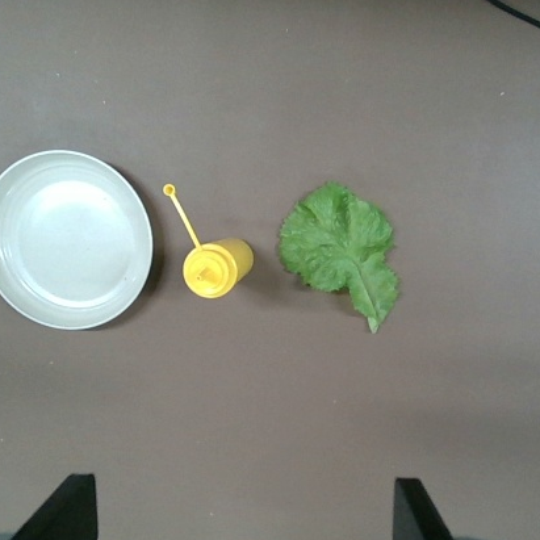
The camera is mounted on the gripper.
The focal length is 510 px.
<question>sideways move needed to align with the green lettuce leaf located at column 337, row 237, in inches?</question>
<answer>3 inches to the right</answer>
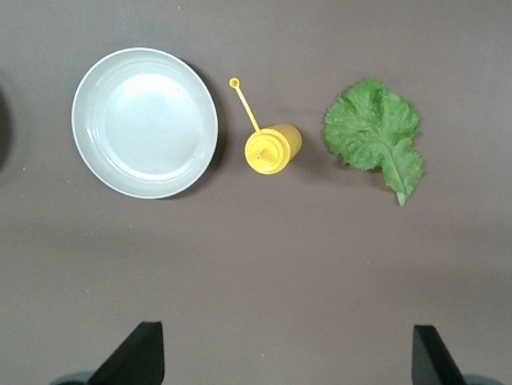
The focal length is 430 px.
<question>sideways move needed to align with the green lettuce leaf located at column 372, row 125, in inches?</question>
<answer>3 inches to the right</answer>
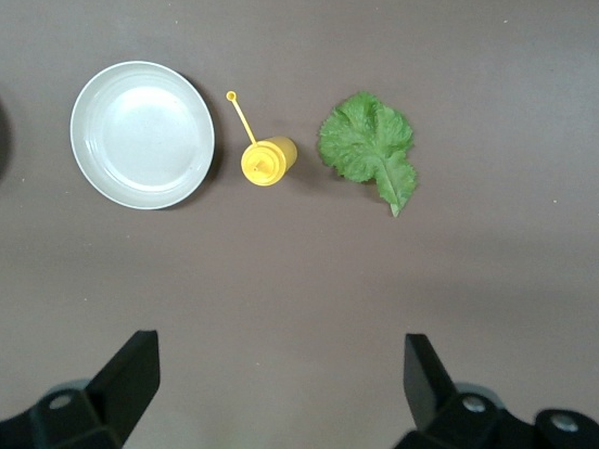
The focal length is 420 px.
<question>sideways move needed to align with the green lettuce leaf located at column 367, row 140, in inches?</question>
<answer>3 inches to the right</answer>
